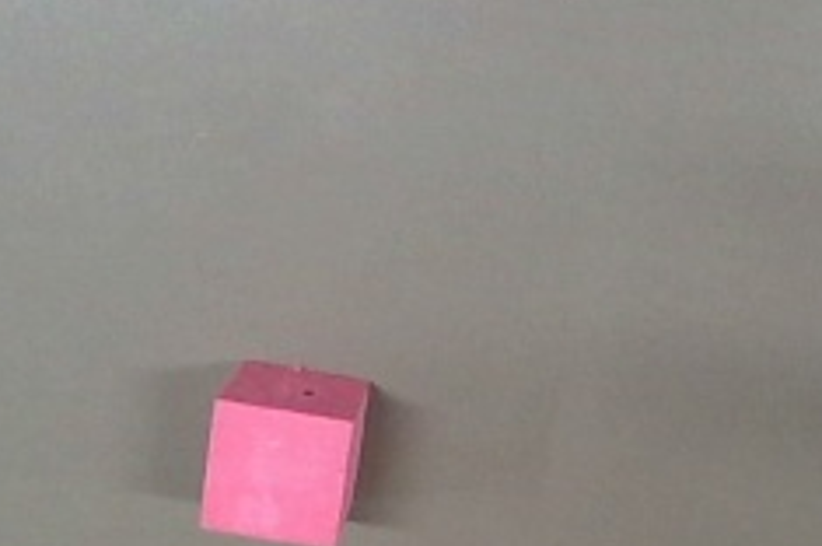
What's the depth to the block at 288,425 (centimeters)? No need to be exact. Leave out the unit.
58
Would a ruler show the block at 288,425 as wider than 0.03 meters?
Yes
